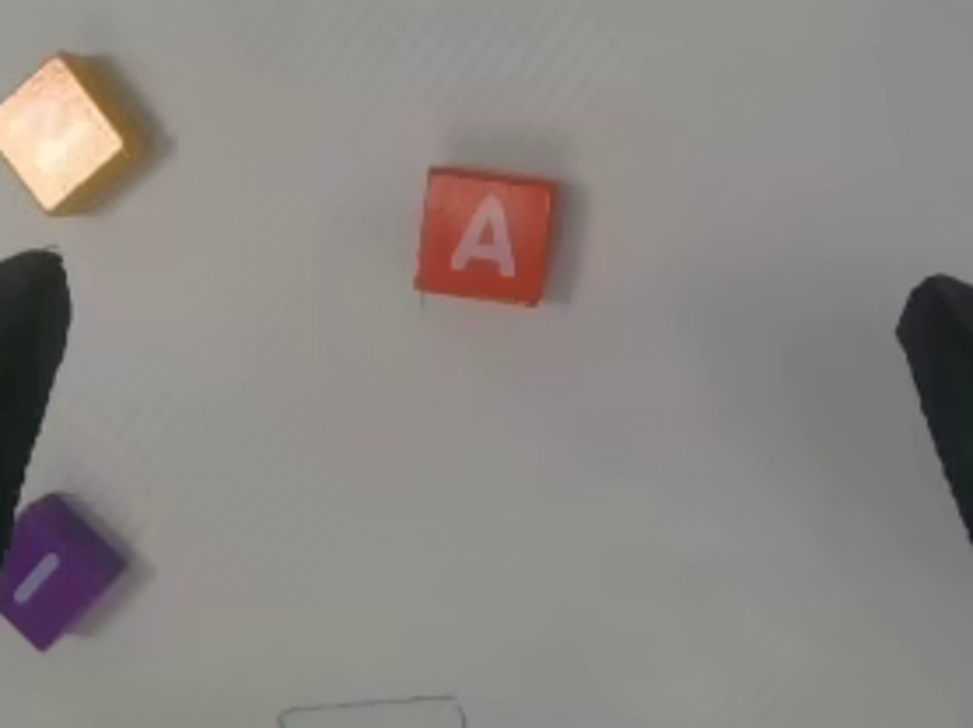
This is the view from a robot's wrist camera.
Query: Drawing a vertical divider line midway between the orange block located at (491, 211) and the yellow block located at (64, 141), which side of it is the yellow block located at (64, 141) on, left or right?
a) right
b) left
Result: b
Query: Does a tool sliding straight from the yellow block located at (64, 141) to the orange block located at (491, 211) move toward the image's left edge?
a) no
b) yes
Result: a
